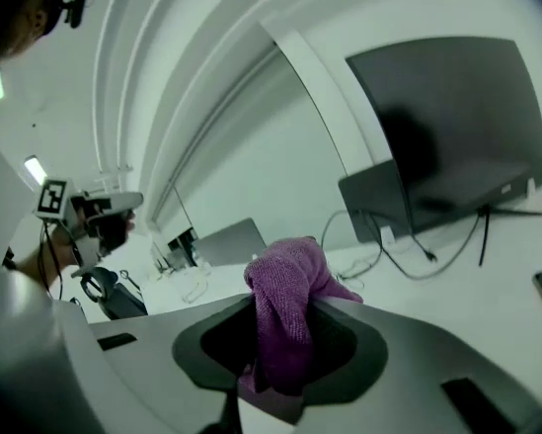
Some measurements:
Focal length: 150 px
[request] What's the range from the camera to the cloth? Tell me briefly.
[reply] The distance between the lens and the cloth is 6.3 centimetres.
